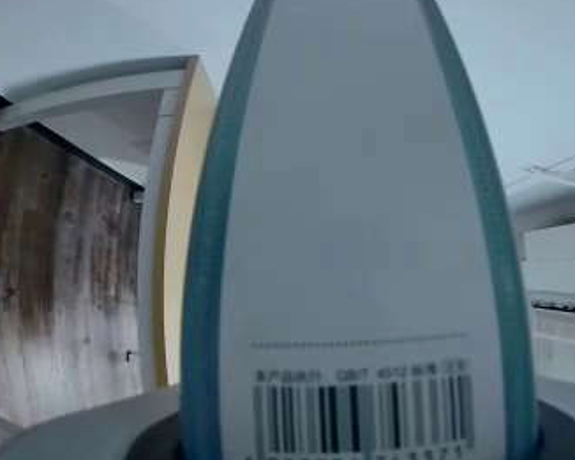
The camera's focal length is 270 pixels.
* **the point at (283, 103) distance from viewpoint:** 8.6 cm
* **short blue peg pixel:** Not found
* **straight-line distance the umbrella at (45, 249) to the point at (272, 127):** No umbrella in this image
